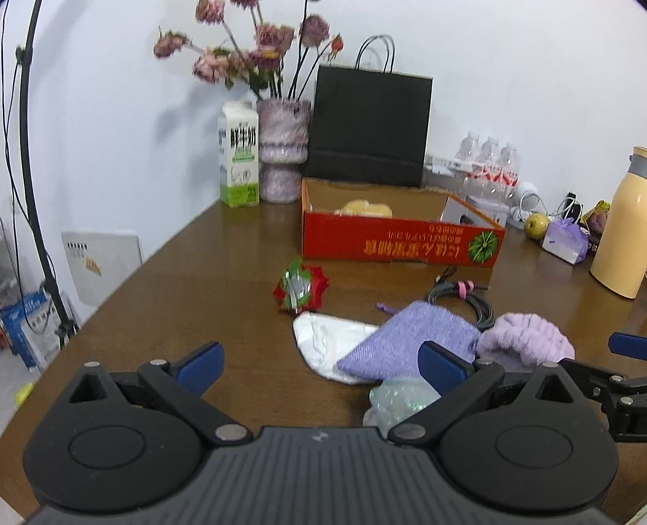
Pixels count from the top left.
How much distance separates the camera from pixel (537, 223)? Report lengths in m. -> 0.611 meters
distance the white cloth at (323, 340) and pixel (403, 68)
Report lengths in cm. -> 70.5 centimeters
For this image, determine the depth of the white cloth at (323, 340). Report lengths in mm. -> 267 millimeters
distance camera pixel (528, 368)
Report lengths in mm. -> 206 millimeters
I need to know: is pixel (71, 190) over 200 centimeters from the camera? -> Nope
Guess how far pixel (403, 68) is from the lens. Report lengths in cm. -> 63.9 centimeters
